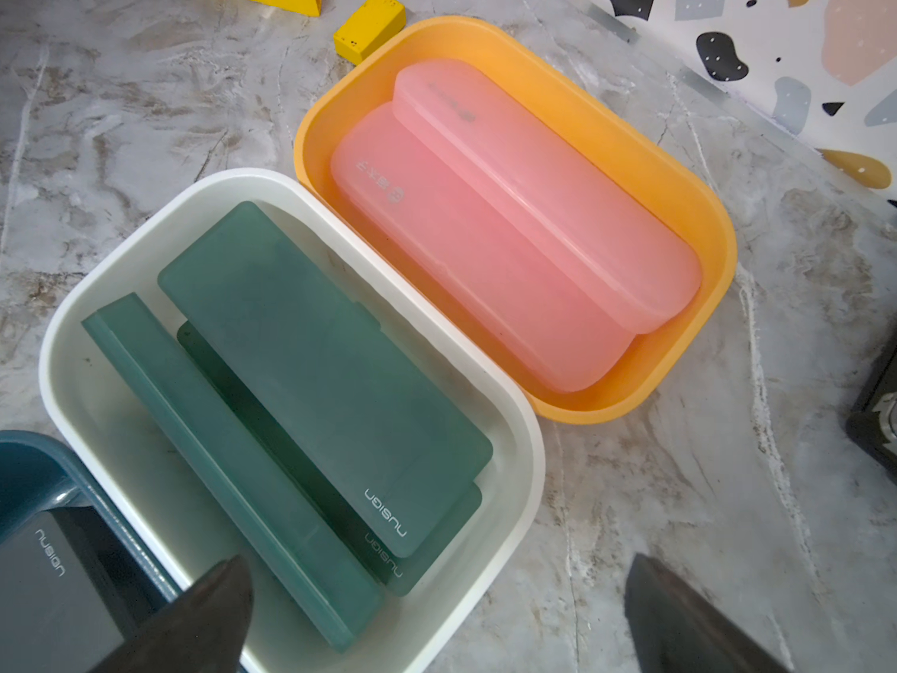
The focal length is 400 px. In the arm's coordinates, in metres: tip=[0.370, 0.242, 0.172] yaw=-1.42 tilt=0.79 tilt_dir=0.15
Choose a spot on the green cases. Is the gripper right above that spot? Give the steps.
Green cases: at (324, 394)
Where the gripper would land: (441, 534)
Gap right in the picture ≈ -0.060 m
Gap up in the picture ≈ 0.063 m
Picture right, in the arm's axes = (cos(yaw), sin(yaw)) = (cos(-1.42), sin(-1.42)) = (0.150, -0.989)
Picture up, in the arm's axes = (-sin(yaw), cos(yaw)) = (0.989, 0.150)
Move = gap right × picture right + gap up × picture up = -0.060 × (0.150, -0.989) + 0.063 × (0.989, 0.150) = (0.053, 0.069) m
Goal = tip + move = (0.370, 0.242) + (0.053, 0.069) = (0.423, 0.311) m
Distance to move = √(0.053² + 0.069²) = 0.087 m
Lined up (within 0.02 m)? 0.087 ≥ 0.02, so no
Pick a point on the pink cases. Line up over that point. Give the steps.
Pink cases: at (494, 246)
Where the gripper would land: (441, 534)
Gap right in the picture ≈ 0.031 m
Gap up in the picture ≈ 0.150 m
Picture right, in the arm's axes = (cos(yaw), sin(yaw)) = (cos(-1.42), sin(-1.42)) = (0.150, -0.989)
Picture up, in the arm's axes = (-sin(yaw), cos(yaw)) = (0.989, 0.150)
Move = gap right × picture right + gap up × picture up = 0.031 × (0.150, -0.989) + 0.150 × (0.989, 0.150) = (0.153, -0.008) m
Goal = tip + move = (0.370, 0.242) + (0.153, -0.008) = (0.523, 0.234) m
Distance to move = √(0.153² + (-0.008)²) = 0.153 m
Lined up before moving (within 0.02 m)? 0.153 ≥ 0.02, so no
